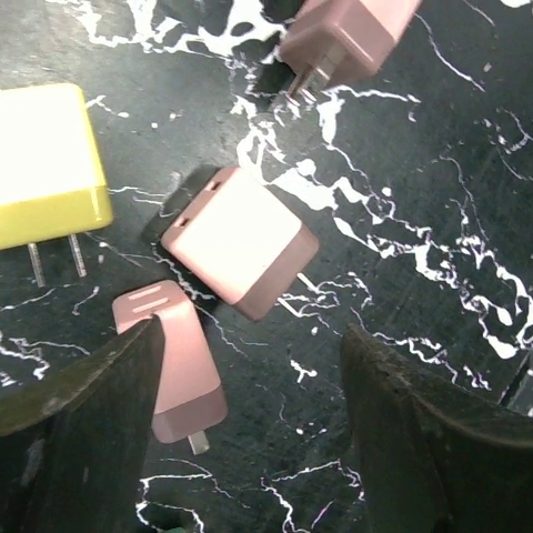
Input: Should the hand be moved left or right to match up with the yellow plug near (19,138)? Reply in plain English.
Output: Left, that's it.
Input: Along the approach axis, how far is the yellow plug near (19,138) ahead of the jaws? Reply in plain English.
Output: 1.5 inches ahead.
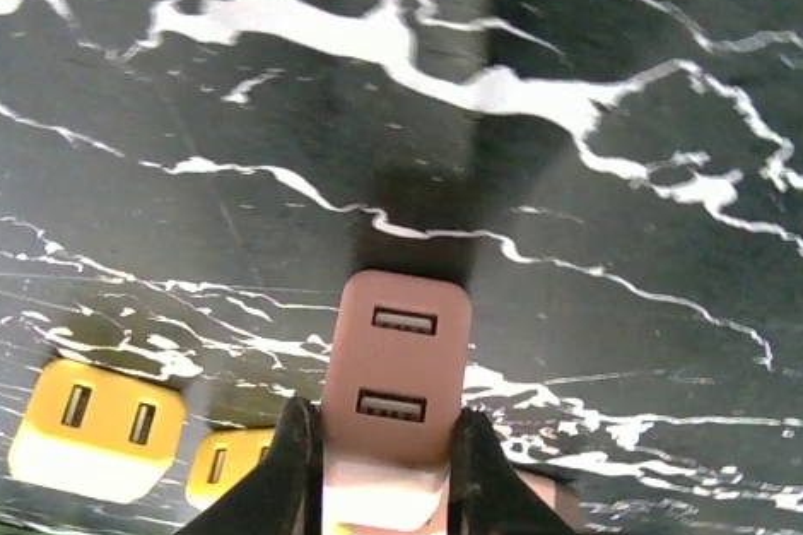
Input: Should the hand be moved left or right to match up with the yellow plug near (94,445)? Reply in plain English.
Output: Left, that's it.
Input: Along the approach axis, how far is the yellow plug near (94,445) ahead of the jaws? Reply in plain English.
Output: 1.0 inches ahead.
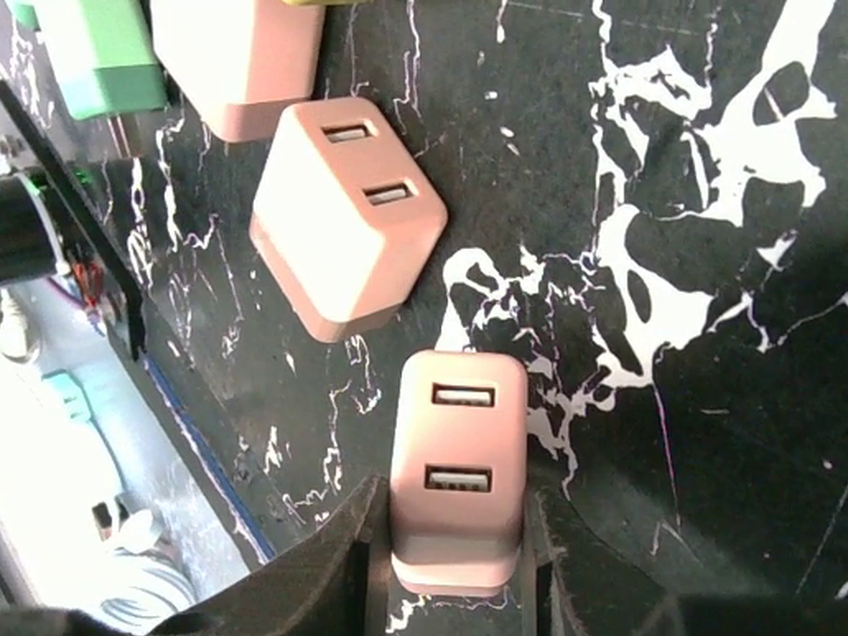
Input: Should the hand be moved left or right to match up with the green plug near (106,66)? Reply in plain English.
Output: Left, that's it.
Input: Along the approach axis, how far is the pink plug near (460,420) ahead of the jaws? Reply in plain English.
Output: 0.2 inches ahead.
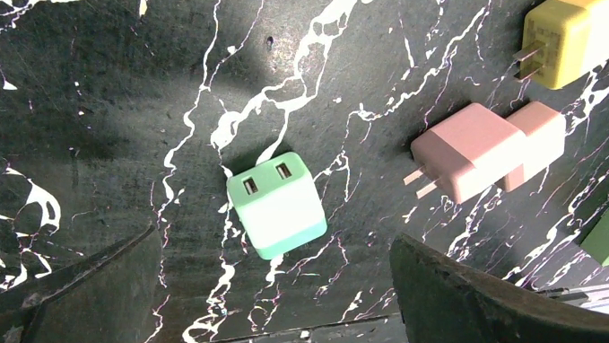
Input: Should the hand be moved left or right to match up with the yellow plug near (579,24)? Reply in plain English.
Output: Right, that's it.
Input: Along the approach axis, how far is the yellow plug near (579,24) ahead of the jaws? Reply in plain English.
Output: 3.6 inches ahead.
